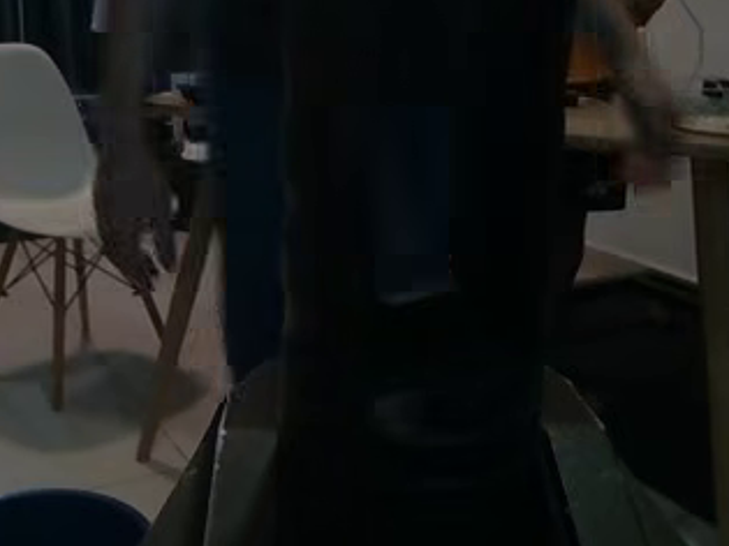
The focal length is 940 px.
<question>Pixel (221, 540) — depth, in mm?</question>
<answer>75 millimeters</answer>
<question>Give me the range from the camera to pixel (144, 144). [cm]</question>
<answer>92.9 centimeters</answer>
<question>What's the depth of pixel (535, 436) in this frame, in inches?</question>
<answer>3.0 inches</answer>
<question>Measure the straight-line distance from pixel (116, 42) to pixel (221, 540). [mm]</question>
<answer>874 millimeters</answer>
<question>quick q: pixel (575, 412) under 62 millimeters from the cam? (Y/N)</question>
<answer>N</answer>
